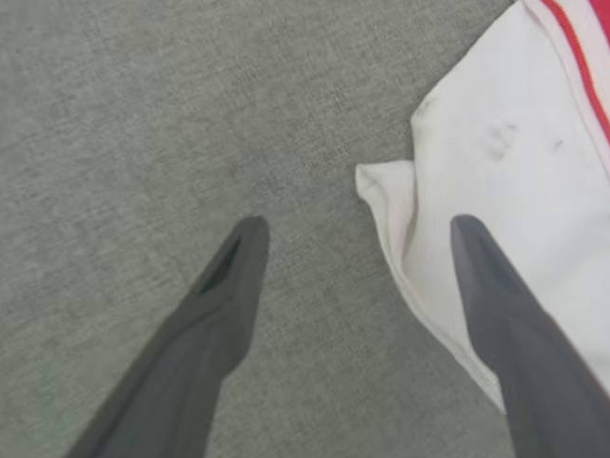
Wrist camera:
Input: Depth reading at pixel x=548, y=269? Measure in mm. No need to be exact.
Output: 144mm
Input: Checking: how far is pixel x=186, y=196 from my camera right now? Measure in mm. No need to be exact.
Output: 146mm
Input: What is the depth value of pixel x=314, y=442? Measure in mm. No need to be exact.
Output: 140mm
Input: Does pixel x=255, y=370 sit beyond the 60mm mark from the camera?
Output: yes
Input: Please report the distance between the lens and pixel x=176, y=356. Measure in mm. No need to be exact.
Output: 75mm
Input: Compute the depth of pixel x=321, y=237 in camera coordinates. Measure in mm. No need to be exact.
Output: 145mm
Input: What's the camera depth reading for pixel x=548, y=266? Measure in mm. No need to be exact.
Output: 144mm
